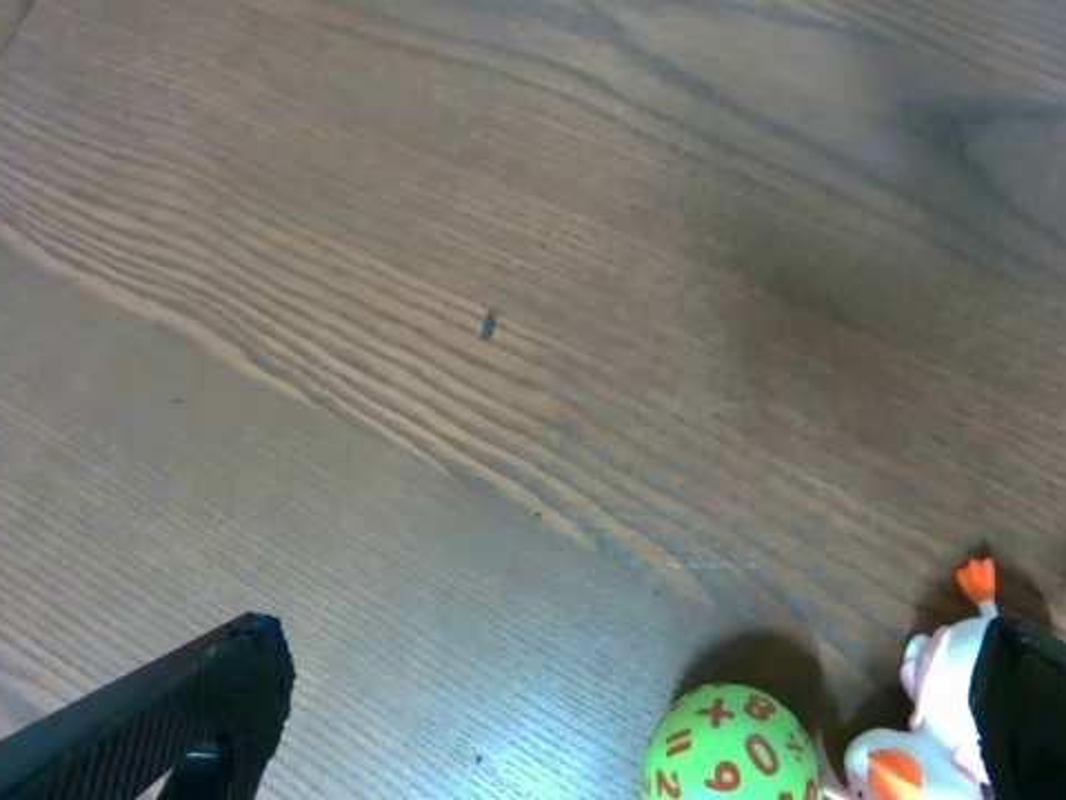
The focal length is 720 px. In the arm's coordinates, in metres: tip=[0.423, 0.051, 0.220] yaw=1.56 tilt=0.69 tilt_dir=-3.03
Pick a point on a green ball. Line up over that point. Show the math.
Green ball: at (729, 752)
Spot straight below the gripper: (666, 596)
Offset right in the image ≈ 0.024 m
Offset up in the image ≈ -0.051 m
Image right, in the arm's axes = (cos(yaw), sin(yaw)) = (cos(1.56), sin(1.56)) = (0.011, 1.000)
Image up, in the arm's axes = (-sin(yaw), cos(yaw)) = (-1.000, 0.011)
Move = offset right × image right + offset up × image up = 0.024 × (0.011, 1.000) + (-0.051) × (-1.000, 0.011) = (0.051, 0.023) m
Target = tip + move = (0.423, 0.051) + (0.051, 0.023) = (0.474, 0.074) m
Length of the move = √(0.051² + 0.023²) = 0.056 m
Lined up before the move (within 0.02 m)? 0.056 ≥ 0.02, so no
